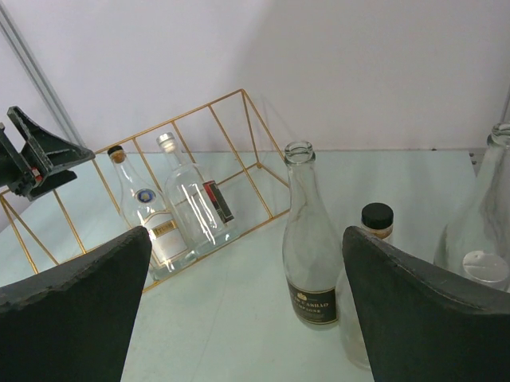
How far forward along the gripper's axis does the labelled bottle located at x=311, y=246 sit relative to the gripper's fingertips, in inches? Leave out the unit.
5.2
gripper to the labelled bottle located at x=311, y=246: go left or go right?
right
